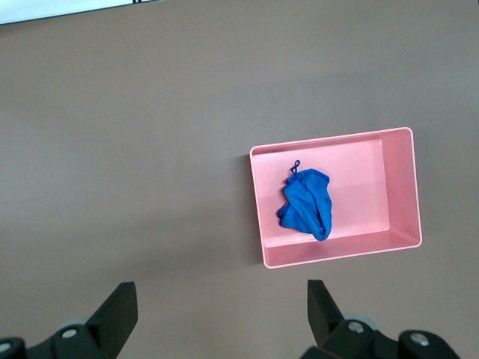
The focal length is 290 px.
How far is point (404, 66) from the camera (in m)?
0.642
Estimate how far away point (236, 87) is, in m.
0.635
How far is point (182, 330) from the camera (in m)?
0.668
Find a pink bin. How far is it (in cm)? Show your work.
Position in the image: (370, 166)
Endpoints: (256, 208), (416, 187)
Size in pixels = √((416 - 256)² + (208 - 187)²) = 161 px
Real size ≈ 32.8 cm
Depth = focal length · real size / size in pixels = 290 · 32.8 / 161 = 59.1 cm
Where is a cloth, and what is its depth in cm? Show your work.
Position in the image: (304, 213)
Endpoints: (299, 230), (321, 173)
Size in pixels = √((321 - 299)² + (230 - 173)²) = 61 px
Real size ≈ 13.4 cm
Depth = focal length · real size / size in pixels = 290 · 13.4 / 61 = 63.7 cm
